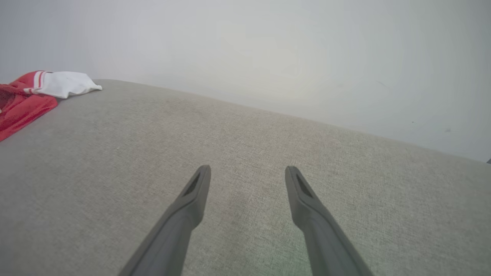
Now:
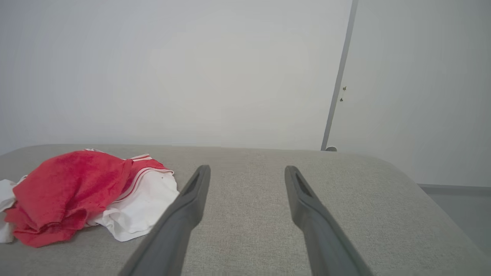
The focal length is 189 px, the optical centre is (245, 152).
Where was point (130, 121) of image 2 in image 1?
[200, 62]
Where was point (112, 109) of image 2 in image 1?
[181, 43]
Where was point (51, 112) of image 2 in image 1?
[120, 41]
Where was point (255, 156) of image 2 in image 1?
[408, 161]
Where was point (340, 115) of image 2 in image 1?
out of view
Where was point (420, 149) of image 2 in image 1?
out of view
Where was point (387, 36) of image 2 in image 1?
out of view
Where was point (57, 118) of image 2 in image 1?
[125, 49]
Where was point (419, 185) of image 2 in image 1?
out of view
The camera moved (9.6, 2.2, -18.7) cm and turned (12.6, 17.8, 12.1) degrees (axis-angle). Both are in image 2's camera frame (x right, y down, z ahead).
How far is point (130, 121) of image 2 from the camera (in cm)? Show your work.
Match in image 1: (200, 62)
Lens distortion: small
With the camera's turn undone = (200, 62) rotated by (-12.6, -17.8, -12.1) degrees = (121, 118)
Disparity in x = 121 - 130 = -9 px, too small to triangulate
Depth: about 65.8 cm
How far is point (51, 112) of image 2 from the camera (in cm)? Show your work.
Match in image 1: (120, 41)
Lens distortion: too large to triangulate
Depth: about 66.3 cm
